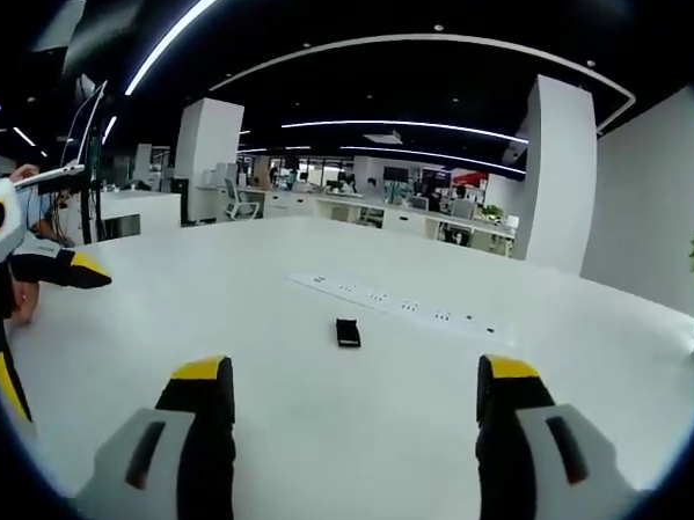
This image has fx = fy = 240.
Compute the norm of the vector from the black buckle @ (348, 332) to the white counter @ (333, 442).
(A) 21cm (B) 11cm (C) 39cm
(B)
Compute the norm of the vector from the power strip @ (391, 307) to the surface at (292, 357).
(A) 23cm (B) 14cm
(B)
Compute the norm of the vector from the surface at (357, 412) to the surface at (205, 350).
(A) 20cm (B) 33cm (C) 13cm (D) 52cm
(C)
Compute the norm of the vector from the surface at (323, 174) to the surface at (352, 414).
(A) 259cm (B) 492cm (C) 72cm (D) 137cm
(B)
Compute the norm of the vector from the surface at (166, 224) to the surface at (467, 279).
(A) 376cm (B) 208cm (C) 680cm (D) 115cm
(B)
